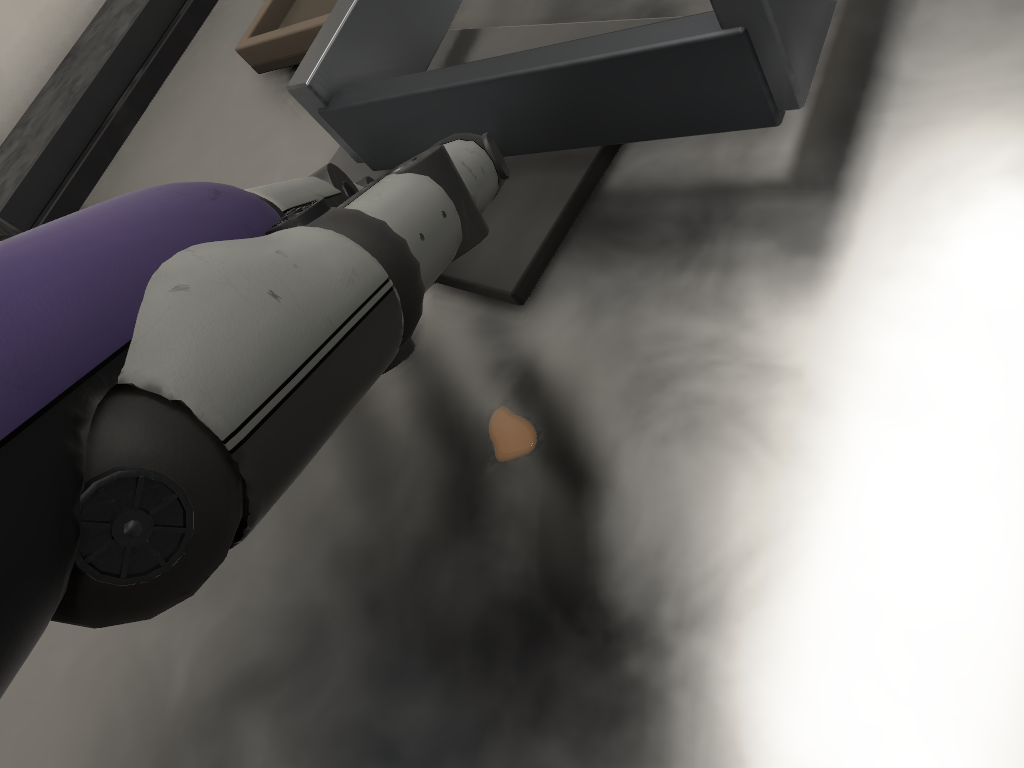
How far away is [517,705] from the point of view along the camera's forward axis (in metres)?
0.260

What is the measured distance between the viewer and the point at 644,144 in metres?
0.360

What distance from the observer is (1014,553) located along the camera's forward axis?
0.684 feet

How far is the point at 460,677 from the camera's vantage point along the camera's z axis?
276 millimetres

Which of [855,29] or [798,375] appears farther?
[855,29]

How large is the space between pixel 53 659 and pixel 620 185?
361 millimetres

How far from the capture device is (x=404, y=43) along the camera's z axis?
42.5cm

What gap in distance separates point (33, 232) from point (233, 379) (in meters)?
0.044

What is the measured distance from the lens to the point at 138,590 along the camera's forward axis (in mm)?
118

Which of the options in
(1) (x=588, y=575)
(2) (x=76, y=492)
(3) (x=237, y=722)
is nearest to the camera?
(2) (x=76, y=492)

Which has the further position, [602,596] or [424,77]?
[424,77]

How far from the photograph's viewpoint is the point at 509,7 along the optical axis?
19.02 inches

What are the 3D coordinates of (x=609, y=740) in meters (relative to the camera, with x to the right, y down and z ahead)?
(0.029, 0.106, 0.239)

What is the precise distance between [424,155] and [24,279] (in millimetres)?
134

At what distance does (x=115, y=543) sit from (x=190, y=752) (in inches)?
10.11

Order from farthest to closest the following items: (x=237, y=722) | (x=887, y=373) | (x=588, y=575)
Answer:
(x=237, y=722) → (x=588, y=575) → (x=887, y=373)

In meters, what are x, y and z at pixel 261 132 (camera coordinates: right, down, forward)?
(-0.181, -0.182, 0.583)

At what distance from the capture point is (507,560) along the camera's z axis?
29.0 cm

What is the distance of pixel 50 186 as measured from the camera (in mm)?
756

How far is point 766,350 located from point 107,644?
332 mm

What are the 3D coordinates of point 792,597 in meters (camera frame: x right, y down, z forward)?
(0.081, 0.061, 0.232)

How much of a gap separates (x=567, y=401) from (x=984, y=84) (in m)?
0.185

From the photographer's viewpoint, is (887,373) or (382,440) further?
(382,440)
